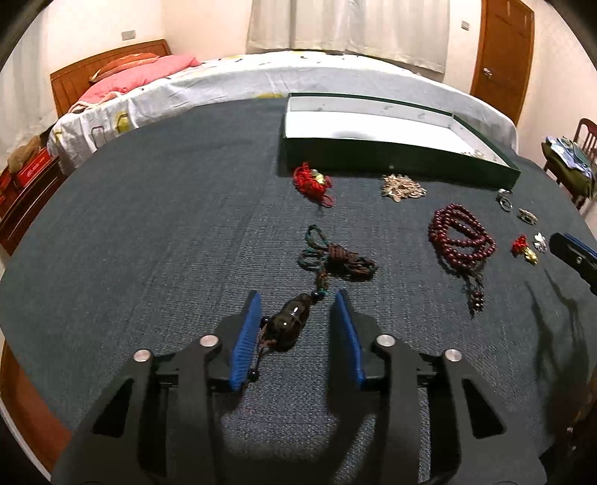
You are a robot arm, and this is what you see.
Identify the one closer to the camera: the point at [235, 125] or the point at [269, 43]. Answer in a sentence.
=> Comparing how far the point at [235, 125] and the point at [269, 43] are from the camera, the nearer is the point at [235, 125].
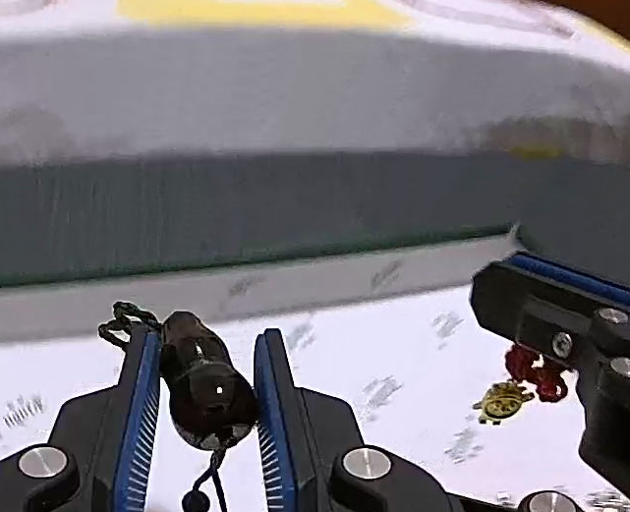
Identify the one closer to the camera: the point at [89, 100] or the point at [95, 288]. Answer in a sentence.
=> Comparing how far the point at [89, 100] and the point at [95, 288] are from the camera, the nearer is the point at [95, 288].
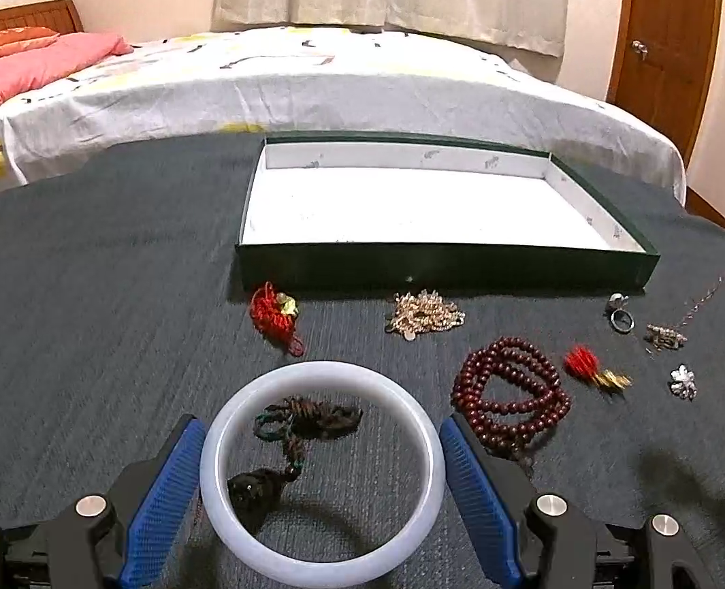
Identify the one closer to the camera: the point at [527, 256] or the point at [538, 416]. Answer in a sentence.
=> Comparing how far the point at [527, 256] and the point at [538, 416] are from the camera, the nearer is the point at [538, 416].
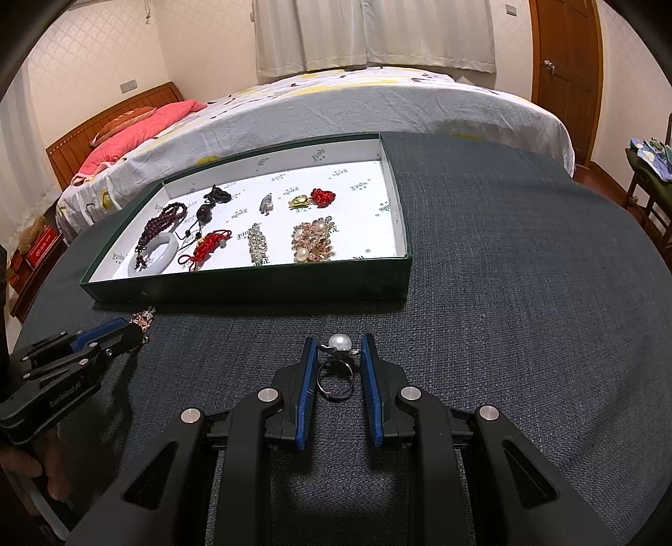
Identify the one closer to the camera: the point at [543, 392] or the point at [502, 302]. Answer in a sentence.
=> Comparing how far the point at [543, 392] and the point at [502, 302] are from the camera, the nearer is the point at [543, 392].
